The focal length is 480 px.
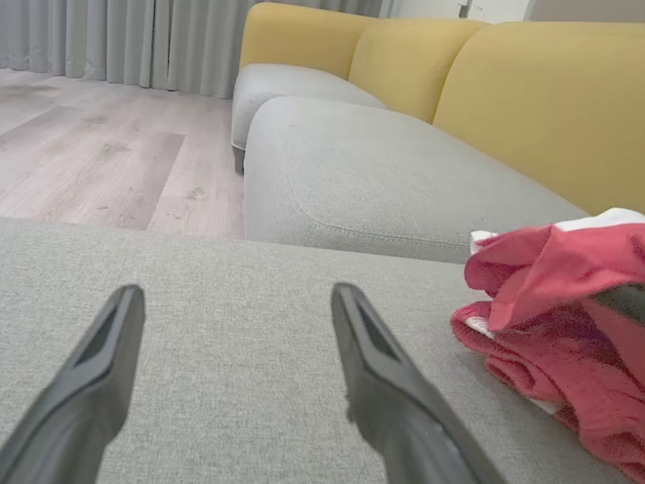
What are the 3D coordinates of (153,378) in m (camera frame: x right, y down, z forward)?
(-0.089, 0.072, 0.239)

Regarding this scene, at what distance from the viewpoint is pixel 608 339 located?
0.855ft

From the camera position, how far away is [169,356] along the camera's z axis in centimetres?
25.6

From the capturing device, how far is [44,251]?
0.34 m

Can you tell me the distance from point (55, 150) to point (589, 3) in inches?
71.81

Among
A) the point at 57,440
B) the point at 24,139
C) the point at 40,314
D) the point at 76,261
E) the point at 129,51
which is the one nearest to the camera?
the point at 57,440

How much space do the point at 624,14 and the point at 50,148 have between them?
1872 mm

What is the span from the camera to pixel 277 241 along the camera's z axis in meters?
0.69

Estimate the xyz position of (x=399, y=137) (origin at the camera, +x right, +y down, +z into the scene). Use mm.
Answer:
(165, -233, 1120)

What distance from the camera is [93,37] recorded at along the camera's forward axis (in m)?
3.19

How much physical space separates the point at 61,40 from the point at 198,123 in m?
1.53

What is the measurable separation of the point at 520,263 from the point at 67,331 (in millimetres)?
256

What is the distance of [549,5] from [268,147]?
1227 mm

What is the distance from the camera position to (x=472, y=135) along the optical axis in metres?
1.44

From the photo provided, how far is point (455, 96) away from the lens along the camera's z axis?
62.59 inches

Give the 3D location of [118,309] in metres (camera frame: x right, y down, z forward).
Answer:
(-0.040, 0.013, 0.089)

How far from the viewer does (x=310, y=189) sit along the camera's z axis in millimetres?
726

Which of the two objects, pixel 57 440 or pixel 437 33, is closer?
pixel 57 440

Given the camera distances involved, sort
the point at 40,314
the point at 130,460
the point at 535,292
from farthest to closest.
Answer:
the point at 40,314, the point at 535,292, the point at 130,460

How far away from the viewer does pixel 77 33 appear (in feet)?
10.35

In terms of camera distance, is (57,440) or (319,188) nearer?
(57,440)

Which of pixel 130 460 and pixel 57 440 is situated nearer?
pixel 57 440

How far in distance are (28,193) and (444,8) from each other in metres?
2.12
